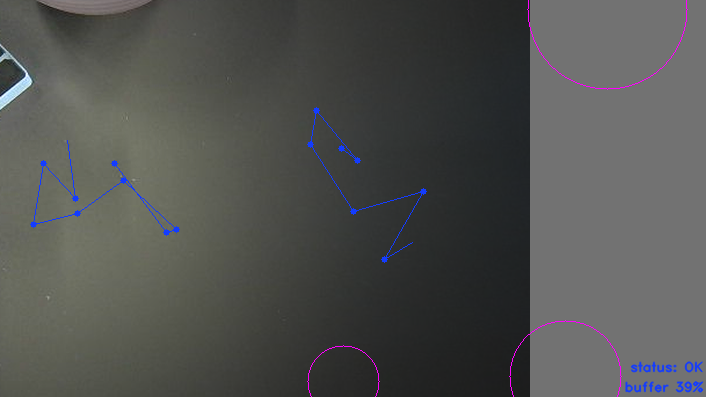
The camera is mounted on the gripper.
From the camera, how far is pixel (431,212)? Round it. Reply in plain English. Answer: Pixel (431,212) sits about 46 cm away.
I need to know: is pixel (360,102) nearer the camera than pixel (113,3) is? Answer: nope
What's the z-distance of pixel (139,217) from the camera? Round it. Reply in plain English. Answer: 42 cm or so.
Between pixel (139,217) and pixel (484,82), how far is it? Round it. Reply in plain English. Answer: Around 33 cm, point to point.
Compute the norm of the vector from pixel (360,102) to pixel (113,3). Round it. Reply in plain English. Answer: Around 22 cm.
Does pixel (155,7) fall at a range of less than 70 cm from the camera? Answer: yep
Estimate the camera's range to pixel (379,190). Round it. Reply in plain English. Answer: Pixel (379,190) sits about 46 cm away.
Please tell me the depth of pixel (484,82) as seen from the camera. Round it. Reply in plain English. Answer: Roughly 50 cm.
